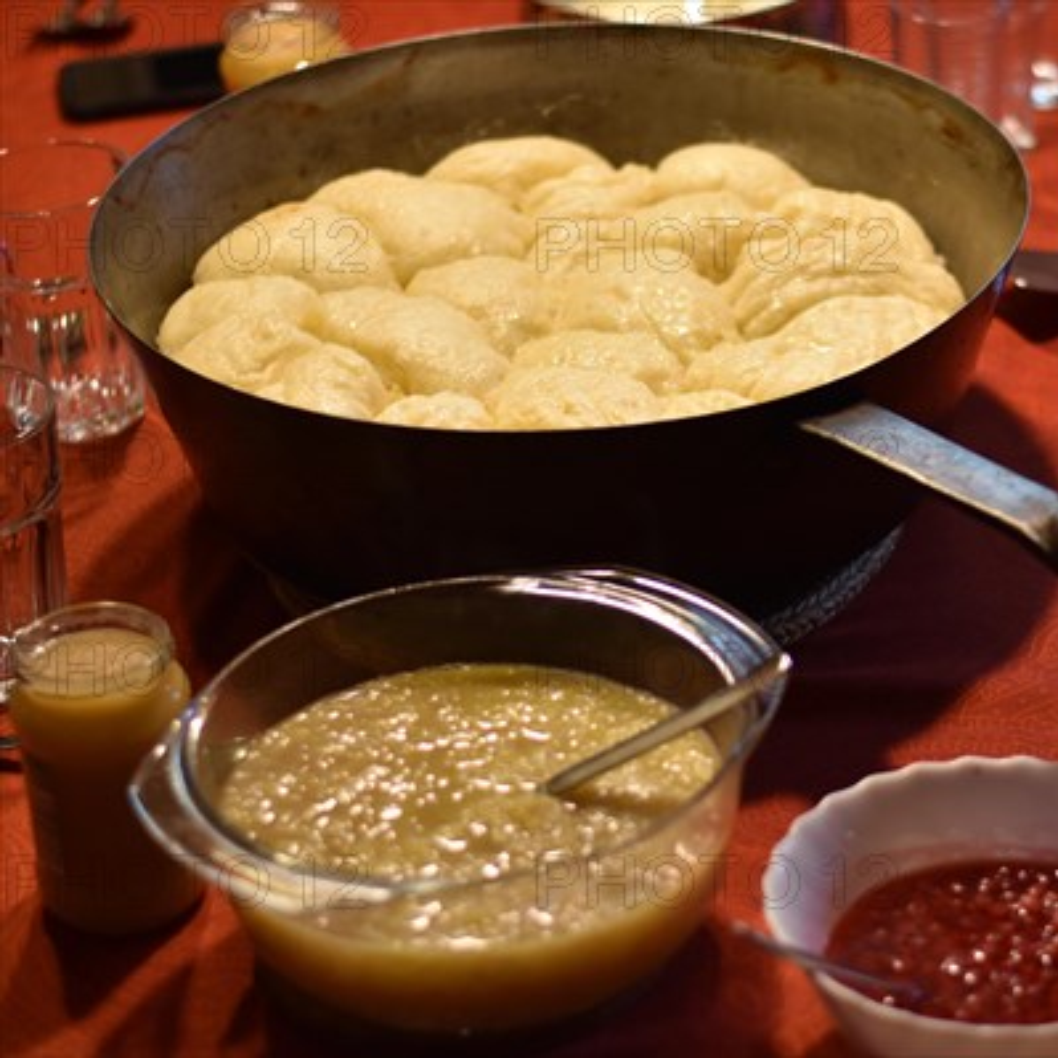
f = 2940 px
**which is nearer, the pile of steamed dumplings or the glass bowl @ 468,921
Use a full sentence.**
From the camera's viewpoint, the closer of the pile of steamed dumplings and the glass bowl @ 468,921 is the glass bowl.

**which is nearer, point 886,245 or the large metal pan
Use a full sentence.**
From the camera's viewpoint, the closer of point 886,245 and the large metal pan is the large metal pan.

**depth from camera for point 102,497
Round it. Use a full sentence.**
The camera sees point 102,497 at a depth of 131 centimetres.

**How long would a straight line from the large metal pan @ 727,462 to the glass bowl @ 468,921 be? Round it. Use a full sentence.**
The large metal pan @ 727,462 and the glass bowl @ 468,921 sit about 22 centimetres from each other.

**Tell me how far into the scene point 637,125 sits, measured from the camera. Round it. Use a full sentence.**
The image puts point 637,125 at a depth of 147 centimetres.

**How much distance lies between point 102,497 and the pile of steamed dumplings @ 558,287, point to point? Round it. Use a full sentence.**
Between point 102,497 and the pile of steamed dumplings @ 558,287, the distance is 22 centimetres.

**How far from the camera would you say point 640,115 is? Round it. Use a full sentence.**
The range from the camera to point 640,115 is 146 centimetres.

